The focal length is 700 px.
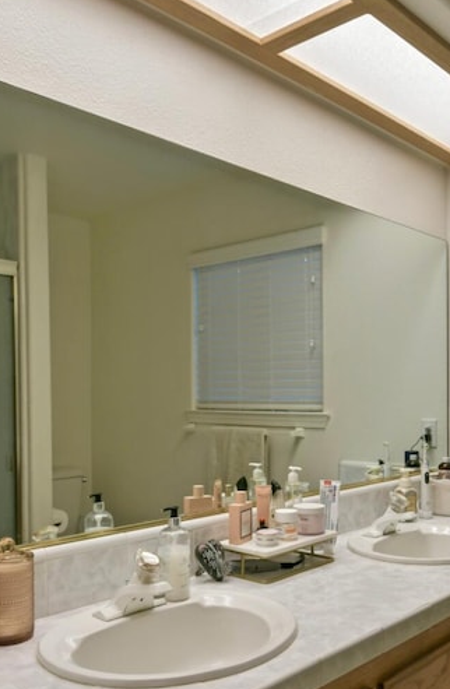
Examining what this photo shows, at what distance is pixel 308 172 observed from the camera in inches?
84.4

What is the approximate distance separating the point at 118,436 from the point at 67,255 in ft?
1.36

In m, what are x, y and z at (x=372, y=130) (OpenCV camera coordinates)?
(0.50, -0.72, 2.41)

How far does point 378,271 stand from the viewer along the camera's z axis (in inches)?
96.2

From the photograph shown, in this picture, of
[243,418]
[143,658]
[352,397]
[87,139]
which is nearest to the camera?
[143,658]

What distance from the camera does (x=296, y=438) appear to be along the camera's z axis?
205cm

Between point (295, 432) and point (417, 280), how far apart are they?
3.07 feet

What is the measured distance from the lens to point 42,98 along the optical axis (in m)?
1.47

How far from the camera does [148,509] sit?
1.61 m

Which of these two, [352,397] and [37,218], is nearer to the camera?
[37,218]

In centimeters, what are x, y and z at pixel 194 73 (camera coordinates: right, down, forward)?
(-7, -67, 179)

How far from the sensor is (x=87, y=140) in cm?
157

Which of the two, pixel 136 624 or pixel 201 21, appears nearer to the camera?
pixel 136 624

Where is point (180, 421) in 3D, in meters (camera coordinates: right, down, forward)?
(-0.11, 0.20, 1.73)

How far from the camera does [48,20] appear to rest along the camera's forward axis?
1480 millimetres

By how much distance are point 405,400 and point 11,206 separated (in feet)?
5.33

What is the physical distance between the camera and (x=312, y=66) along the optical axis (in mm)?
1986

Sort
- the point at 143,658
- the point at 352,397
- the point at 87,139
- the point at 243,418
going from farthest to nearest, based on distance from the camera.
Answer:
the point at 352,397
the point at 243,418
the point at 87,139
the point at 143,658

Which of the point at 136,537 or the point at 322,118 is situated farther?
the point at 322,118

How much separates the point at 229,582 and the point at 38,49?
3.98ft

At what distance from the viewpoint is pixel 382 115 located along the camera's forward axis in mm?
2238

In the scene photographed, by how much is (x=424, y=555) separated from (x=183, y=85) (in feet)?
5.03

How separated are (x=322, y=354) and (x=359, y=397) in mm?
257
